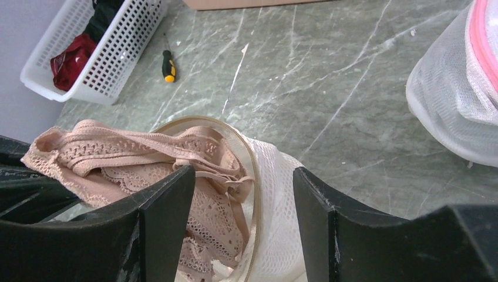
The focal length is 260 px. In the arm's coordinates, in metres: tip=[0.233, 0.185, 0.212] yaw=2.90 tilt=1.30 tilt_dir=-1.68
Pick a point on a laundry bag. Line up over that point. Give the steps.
Laundry bag: pixel (451, 84)
Where the gripper would land: (320, 212)
Gap right in the picture ≈ 0.137 m
Gap up in the picture ≈ 0.078 m
Picture right, in the arm's axes = (cos(yaw), sin(yaw)) = (cos(2.90), sin(2.90)) = (-0.971, 0.239)
Picture up, in the arm's axes = (-sin(yaw), cos(yaw)) = (-0.239, -0.971)
Move = gap right × picture right + gap up × picture up = 0.137 × (-0.971, 0.239) + 0.078 × (-0.239, -0.971) = (-0.152, -0.043) m
New position = tip + move = (0.233, 0.185) + (-0.152, -0.043) = (0.081, 0.142) m
Length of the move = √((-0.152)² + (-0.043)²) = 0.158 m
Already lined up (within 0.02 m)? 0.158 ≥ 0.02, so no
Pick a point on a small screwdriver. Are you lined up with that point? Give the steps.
Small screwdriver: pixel (168, 64)
Where the gripper would land: (320, 212)
Gap right in the picture ≈ -0.263 m
Gap up in the picture ≈ 0.295 m
Picture right, in the arm's axes = (cos(yaw), sin(yaw)) = (cos(2.90), sin(2.90)) = (-0.971, 0.239)
Picture up, in the arm's axes = (-sin(yaw), cos(yaw)) = (-0.239, -0.971)
Move = gap right × picture right + gap up × picture up = -0.263 × (-0.971, 0.239) + 0.295 × (-0.239, -0.971) = (0.185, -0.349) m
New position = tip + move = (0.233, 0.185) + (0.185, -0.349) = (0.418, -0.164) m
Length of the move = √(0.185² + (-0.349)²) = 0.395 m
Lined up (within 0.02 m)? 0.395 ≥ 0.02, so no
